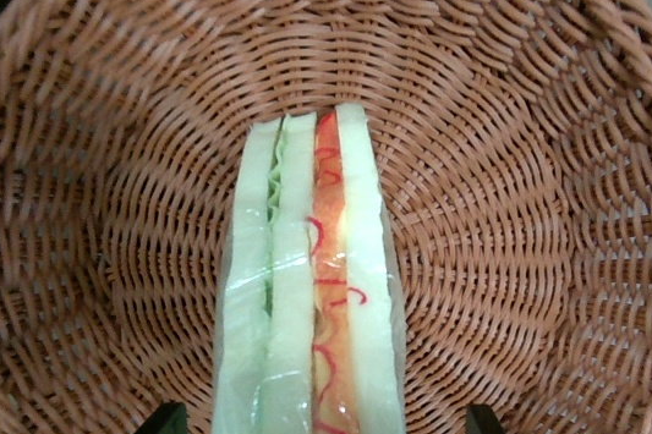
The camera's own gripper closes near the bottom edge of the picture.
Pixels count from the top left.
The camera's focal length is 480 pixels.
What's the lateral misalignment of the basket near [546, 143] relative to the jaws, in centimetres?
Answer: My estimate is 9 centimetres to the right.
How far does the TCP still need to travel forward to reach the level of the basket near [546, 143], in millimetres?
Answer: That'd be 61 millimetres.
